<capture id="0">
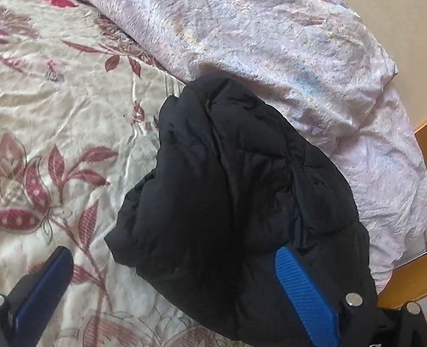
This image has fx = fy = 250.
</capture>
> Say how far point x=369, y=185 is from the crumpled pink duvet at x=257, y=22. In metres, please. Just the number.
0.405
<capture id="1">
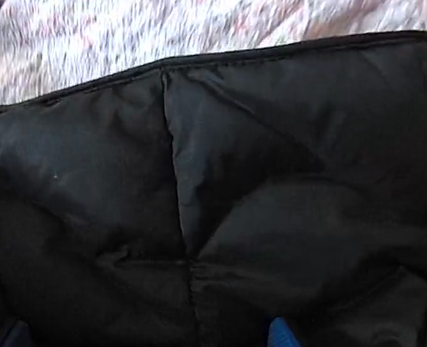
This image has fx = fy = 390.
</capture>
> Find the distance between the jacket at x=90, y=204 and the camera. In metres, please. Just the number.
0.128
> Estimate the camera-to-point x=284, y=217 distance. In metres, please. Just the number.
0.127
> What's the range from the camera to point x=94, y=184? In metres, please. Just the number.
0.128
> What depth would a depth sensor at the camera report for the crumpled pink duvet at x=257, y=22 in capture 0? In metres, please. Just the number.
0.331
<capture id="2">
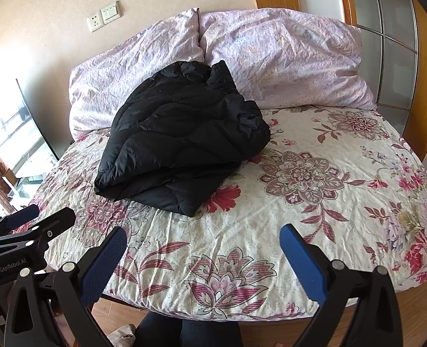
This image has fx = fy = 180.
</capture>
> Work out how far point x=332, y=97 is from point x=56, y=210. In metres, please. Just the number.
0.821
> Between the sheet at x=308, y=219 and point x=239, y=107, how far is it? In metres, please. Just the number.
0.224
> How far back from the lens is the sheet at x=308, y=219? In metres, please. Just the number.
0.231
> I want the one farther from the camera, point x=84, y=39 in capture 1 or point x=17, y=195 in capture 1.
point x=84, y=39 in capture 1
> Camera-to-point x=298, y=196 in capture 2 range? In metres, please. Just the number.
0.263
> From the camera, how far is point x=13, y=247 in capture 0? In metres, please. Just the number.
0.105
